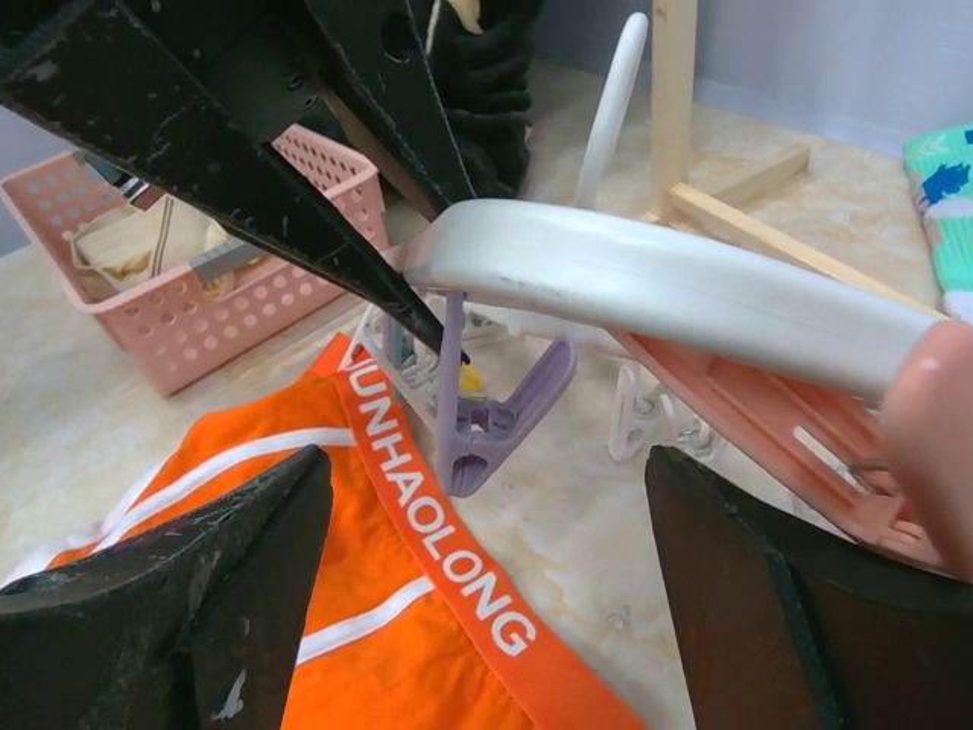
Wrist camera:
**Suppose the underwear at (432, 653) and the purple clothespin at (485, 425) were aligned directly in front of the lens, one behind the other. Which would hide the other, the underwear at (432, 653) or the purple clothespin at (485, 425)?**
The purple clothespin

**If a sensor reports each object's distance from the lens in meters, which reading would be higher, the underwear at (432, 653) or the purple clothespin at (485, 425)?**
The underwear

